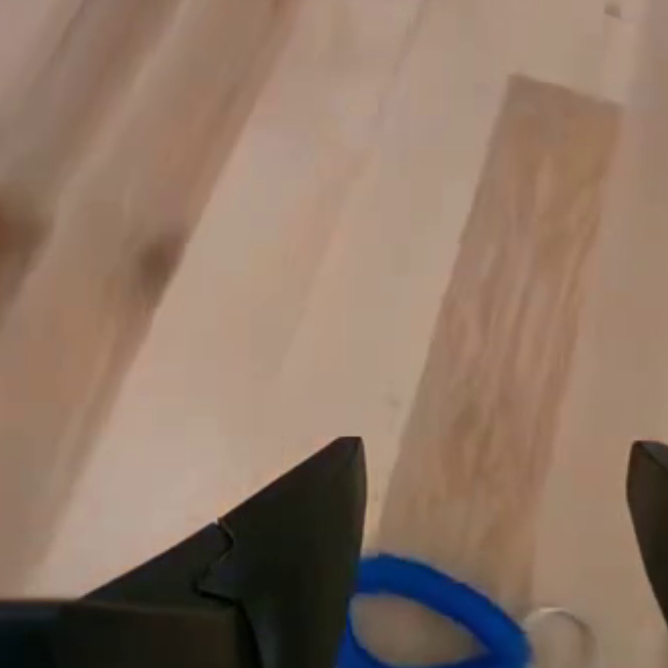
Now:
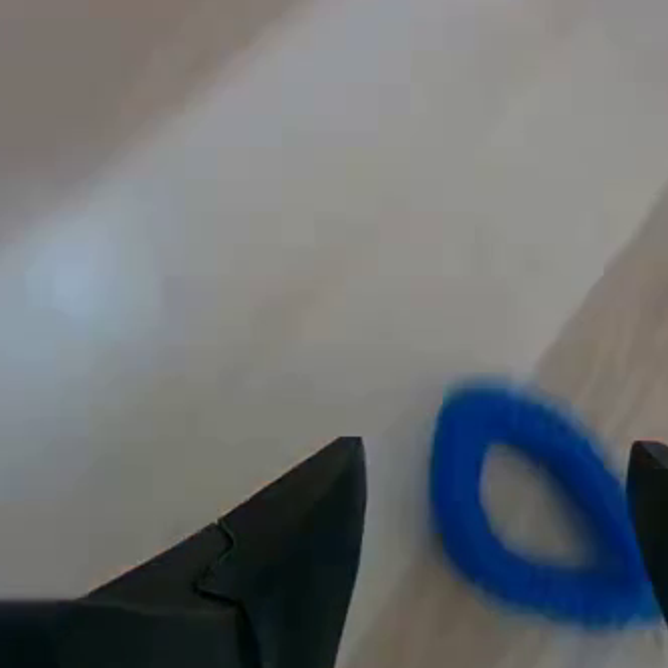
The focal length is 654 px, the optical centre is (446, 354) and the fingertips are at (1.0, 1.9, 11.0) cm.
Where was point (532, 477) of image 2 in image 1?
[402, 609]
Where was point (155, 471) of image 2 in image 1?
out of view
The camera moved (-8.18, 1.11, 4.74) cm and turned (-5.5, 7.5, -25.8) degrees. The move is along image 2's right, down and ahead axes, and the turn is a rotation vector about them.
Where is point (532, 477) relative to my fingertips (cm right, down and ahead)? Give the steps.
Same point in image 1: (402, 609)
Lens distortion: small
Corrected for the turn = (402, 609) rotated by (5.5, -7.5, 25.8) degrees = (227, 484)
Parallax in x = 227 - 532 = -305 px
Pixels from centre = 227 - 446 = -219 px
Depth = (focal length × move right - pixels from centre × move ahead) / parallax = (654 × (-8.18) - (-219) × 4.74) / (-305) = (-5349.72 - (-1038.06)) / (-305) = -4311.66 / (-305) = 14.1 cm
Right of the camera = (x - centre x) × depth / focal length = (532 - 446) × 14.1 / 654 = 1.9 cm
Down from the camera = (y - centre y) × depth / focal length = (477 - 354) × 14.1 / 654 = 2.7 cm
From the fingertips = (right, down, depth) - fingertips = (1.9, 2.7, 14.1) - (1.0, 1.9, 11.0) = (0.9, 0.8, 3.1) cm
Would the fingertips close on that exact spot? no
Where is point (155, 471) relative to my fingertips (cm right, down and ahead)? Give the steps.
Same point in image 1: out of view, so can't triangulate
Depth ≈ 11.4 cm
Right of the camera = (x - centre x) × depth / focal length = (155 - 446) × 11.4 / 654 = -5.1 cm
Down from the camera = (y - centre y) × depth / focal length = (471 - 354) × 11.4 / 654 = 2.0 cm
From the fingertips = (right, down, depth) - fingertips = (-5.1, 2.0, 11.4) - (1.0, 1.9, 11.0) = (-6.1, 0.1, 0.4) cm
Would the fingertips close on that exact spot? no
